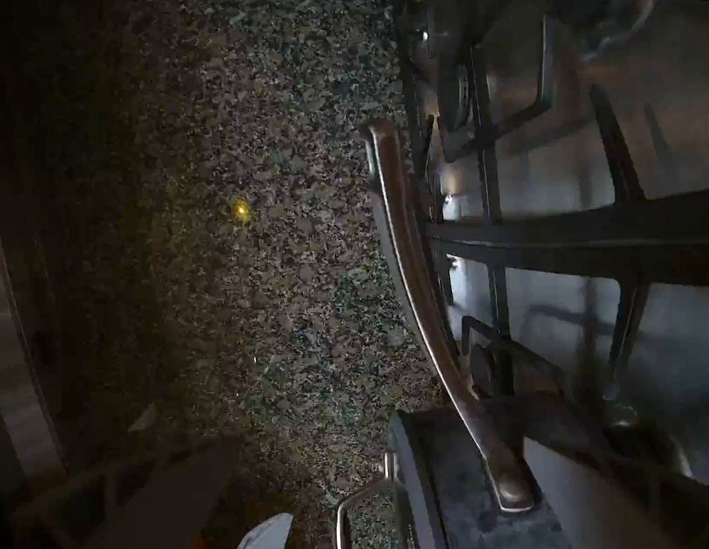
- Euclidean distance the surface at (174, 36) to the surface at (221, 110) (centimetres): 12.7
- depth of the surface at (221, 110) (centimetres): 59.6
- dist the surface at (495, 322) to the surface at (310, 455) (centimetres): 43.2
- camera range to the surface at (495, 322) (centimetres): 35.2
